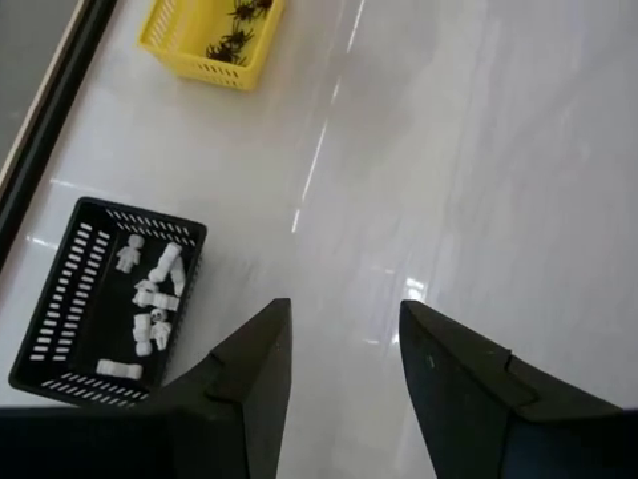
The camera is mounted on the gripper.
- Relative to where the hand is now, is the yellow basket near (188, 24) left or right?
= left
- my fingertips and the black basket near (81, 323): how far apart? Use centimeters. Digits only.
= 34.0
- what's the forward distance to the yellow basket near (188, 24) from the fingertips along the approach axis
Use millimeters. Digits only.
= 399
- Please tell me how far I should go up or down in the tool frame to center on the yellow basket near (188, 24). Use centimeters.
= 11.7 up
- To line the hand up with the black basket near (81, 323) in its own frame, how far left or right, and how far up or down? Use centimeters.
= 20.9 left; 13.8 down
